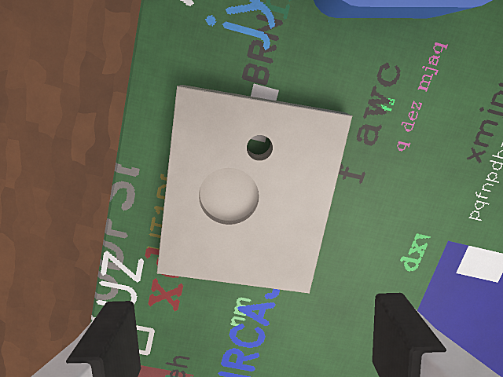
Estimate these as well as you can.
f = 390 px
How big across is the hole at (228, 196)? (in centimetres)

3.6

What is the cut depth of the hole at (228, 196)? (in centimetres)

0.6

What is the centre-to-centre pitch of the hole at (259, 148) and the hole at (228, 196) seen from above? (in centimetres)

3.5

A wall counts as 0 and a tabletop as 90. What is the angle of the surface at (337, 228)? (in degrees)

90

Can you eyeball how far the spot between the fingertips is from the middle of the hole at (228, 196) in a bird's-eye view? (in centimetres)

1.1

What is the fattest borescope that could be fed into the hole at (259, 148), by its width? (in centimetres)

1.5

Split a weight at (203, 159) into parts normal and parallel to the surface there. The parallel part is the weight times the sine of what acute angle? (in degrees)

0

